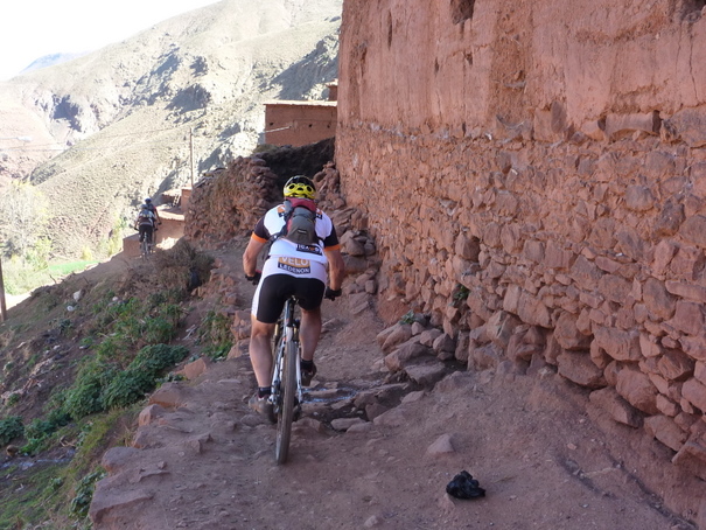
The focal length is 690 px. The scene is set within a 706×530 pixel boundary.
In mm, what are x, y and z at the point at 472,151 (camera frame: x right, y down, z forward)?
(855, -817, 4992)

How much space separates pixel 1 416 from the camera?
32.7 ft

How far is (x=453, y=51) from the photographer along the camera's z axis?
5297mm

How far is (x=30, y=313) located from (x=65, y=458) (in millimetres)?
9853

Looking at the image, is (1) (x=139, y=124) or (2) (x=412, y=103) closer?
(2) (x=412, y=103)

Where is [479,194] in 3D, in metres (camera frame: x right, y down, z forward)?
(0.87, -0.49, 4.82)

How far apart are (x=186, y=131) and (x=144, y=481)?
48938mm

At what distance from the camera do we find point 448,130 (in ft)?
18.0

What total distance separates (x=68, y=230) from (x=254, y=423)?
43688 millimetres

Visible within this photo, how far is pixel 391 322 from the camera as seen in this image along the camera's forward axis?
6520 millimetres

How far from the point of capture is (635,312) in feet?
10.5

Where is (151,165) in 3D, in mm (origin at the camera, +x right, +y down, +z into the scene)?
(-13583, -6713, 46750)

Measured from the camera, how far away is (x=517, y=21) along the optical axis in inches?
170

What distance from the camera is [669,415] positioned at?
3057 mm

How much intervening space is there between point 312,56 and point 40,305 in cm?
3665

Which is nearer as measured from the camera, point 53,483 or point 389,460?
point 389,460

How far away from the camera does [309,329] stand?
4391 mm

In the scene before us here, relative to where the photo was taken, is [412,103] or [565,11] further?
[412,103]

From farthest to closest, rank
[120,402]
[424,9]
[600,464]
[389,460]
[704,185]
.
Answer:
[120,402], [424,9], [389,460], [600,464], [704,185]

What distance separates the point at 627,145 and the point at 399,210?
3.64 meters

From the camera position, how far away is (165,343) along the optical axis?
927 cm

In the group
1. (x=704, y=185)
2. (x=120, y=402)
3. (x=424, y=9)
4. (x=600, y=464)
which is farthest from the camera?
(x=120, y=402)

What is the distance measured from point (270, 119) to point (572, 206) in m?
15.6
